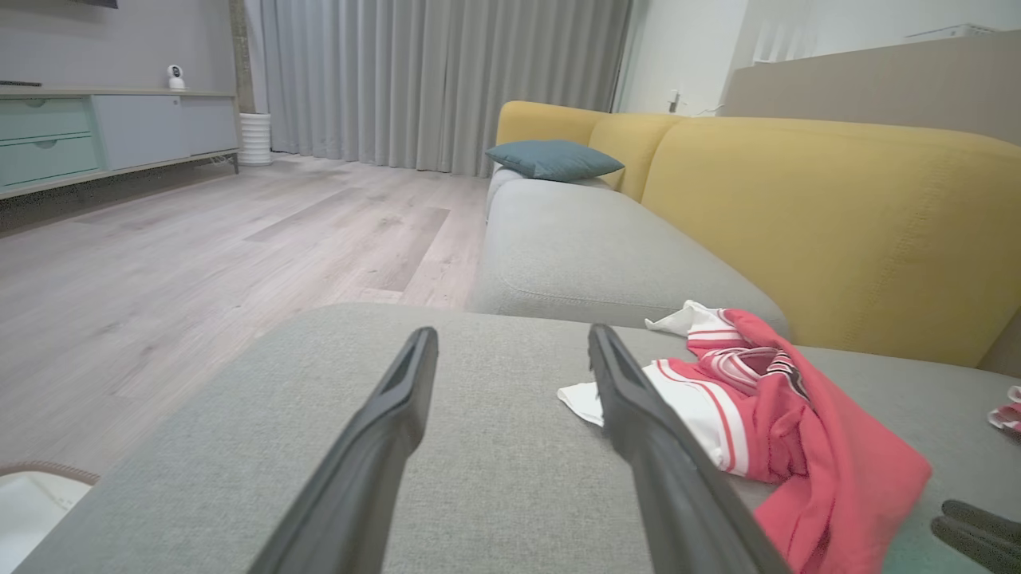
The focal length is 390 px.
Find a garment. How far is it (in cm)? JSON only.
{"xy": [798, 431], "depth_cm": 26.3}
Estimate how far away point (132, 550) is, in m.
0.196
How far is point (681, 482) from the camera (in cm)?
6.3
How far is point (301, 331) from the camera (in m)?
0.410
